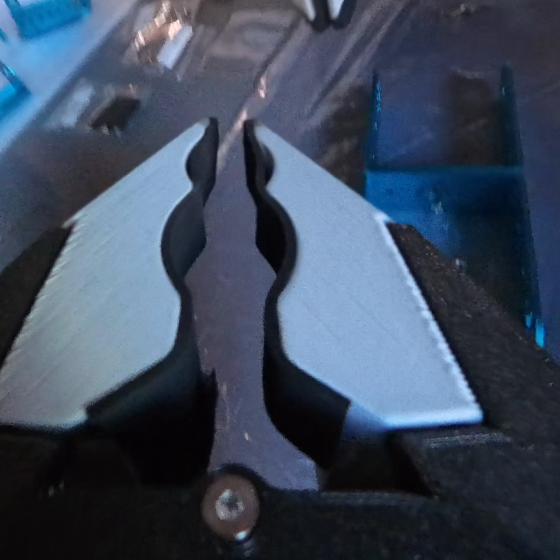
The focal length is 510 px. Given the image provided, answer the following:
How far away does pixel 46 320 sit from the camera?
76 millimetres

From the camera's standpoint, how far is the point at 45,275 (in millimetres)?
83

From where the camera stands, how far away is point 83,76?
30.8 centimetres

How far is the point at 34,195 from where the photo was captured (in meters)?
0.27

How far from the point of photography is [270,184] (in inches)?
4.15

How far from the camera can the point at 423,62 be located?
25.2 centimetres

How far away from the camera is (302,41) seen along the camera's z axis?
0.28m

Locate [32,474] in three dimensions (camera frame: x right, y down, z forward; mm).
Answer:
(-28, 21, 61)

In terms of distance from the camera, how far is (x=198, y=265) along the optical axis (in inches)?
8.86

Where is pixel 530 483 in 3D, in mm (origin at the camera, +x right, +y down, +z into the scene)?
(27, 21, 66)

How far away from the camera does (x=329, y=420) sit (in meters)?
0.07
